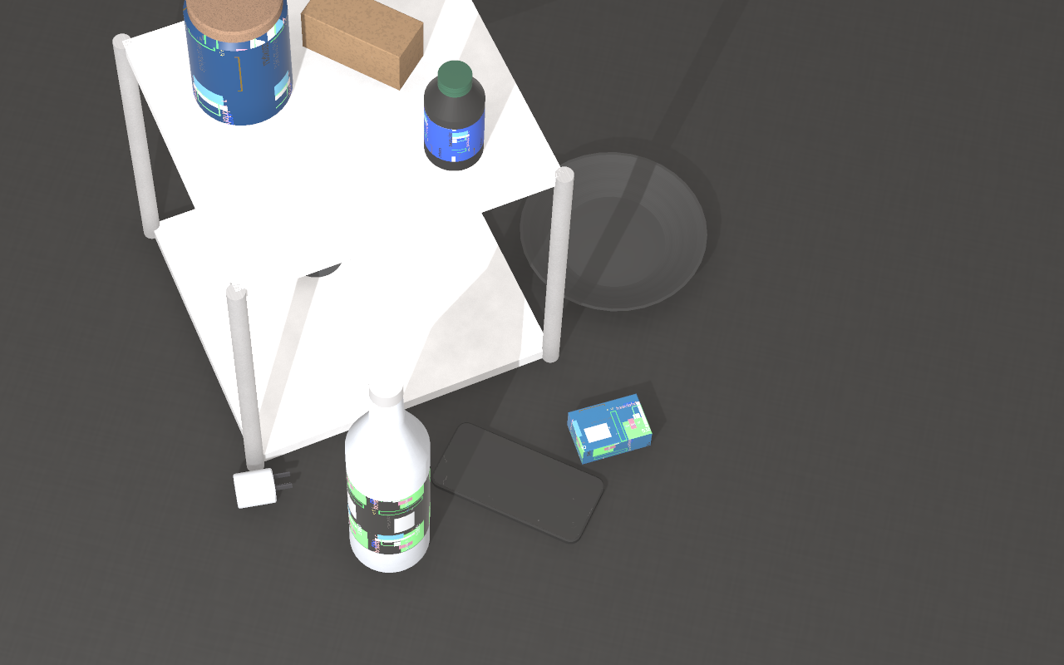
What's the z-distance of the box @ (609,428) from the camera?
Options: 268 cm | 408 cm
268 cm
Tell me whether point (58,26) is closer to the camera than point (357,507).
Options: Yes | No
No
Report the point-to-point distance between the box @ (609,428) and the bottle @ (388,480).
Options: 15 cm | 30 cm | 116 cm | 59 cm
30 cm
hey which is further back, point (108,121) or point (211,2)
Options: point (108,121) | point (211,2)
point (108,121)
